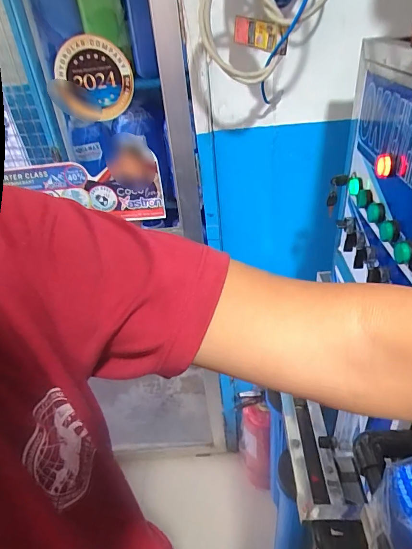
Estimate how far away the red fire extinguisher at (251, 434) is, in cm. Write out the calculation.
Opposite edges: (253, 390), (254, 486)
True size ≈ 31.6 cm
Size in pixels = √((254 − 253)² + (486 − 390)²) = 96 px
Focal length ≈ 370 px
Depth = focal length × true size ÷ size in pixels = 370 × 31.6 ÷ 96 = 121.8 cm
